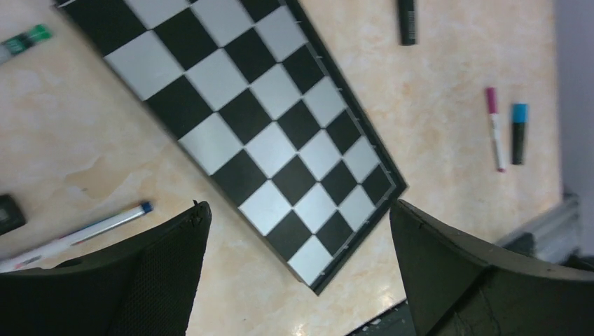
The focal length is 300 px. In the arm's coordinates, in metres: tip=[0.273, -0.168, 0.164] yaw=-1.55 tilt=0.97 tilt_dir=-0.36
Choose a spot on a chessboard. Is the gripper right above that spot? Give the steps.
Chessboard: at (223, 62)
Spot straight below the gripper: (234, 191)
Offset right in the picture ≈ -0.011 m
Offset up in the picture ≈ 0.102 m
Picture right, in the arm's axes = (cos(yaw), sin(yaw)) = (cos(-1.55), sin(-1.55)) = (0.021, -1.000)
Picture up, in the arm's axes = (-sin(yaw), cos(yaw)) = (1.000, 0.021)
Move = offset right × picture right + offset up × picture up = -0.011 × (0.021, -1.000) + 0.102 × (1.000, 0.021) = (0.102, 0.013) m
New position = tip + move = (0.273, -0.168) + (0.102, 0.013) = (0.375, -0.155) m
Distance to move = √(0.102² + 0.013²) = 0.103 m
Lined up (within 0.02 m)? 0.103 ≥ 0.02, so no
